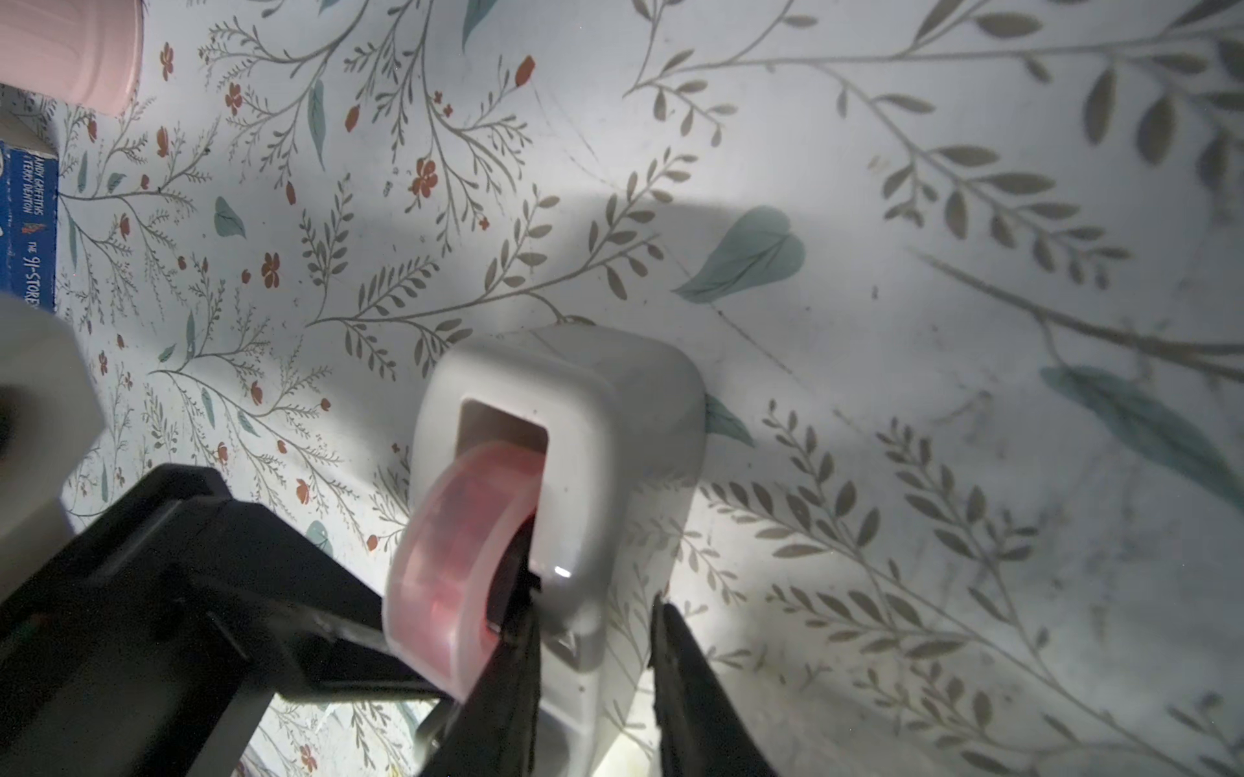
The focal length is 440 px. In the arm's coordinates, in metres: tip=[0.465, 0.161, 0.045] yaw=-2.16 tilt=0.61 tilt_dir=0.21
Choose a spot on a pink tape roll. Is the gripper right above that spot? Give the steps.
Pink tape roll: at (477, 508)
Where the gripper would land: (605, 630)
Offset right in the picture ≈ -0.018 m
Offset up in the picture ≈ 0.027 m
Picture right, in the arm's axes = (cos(yaw), sin(yaw)) = (cos(-2.16), sin(-2.16)) = (-0.556, -0.831)
Picture up, in the arm's axes = (-sin(yaw), cos(yaw)) = (0.831, -0.556)
Move = offset right × picture right + offset up × picture up = -0.018 × (-0.556, -0.831) + 0.027 × (0.831, -0.556) = (0.032, 0.000) m
Goal = tip + move = (0.465, 0.161) + (0.032, 0.000) = (0.497, 0.161) m
Distance to move = √(0.032² + 0.000²) = 0.032 m
Lined up (within 0.02 m)? 0.032 ≥ 0.02, so no
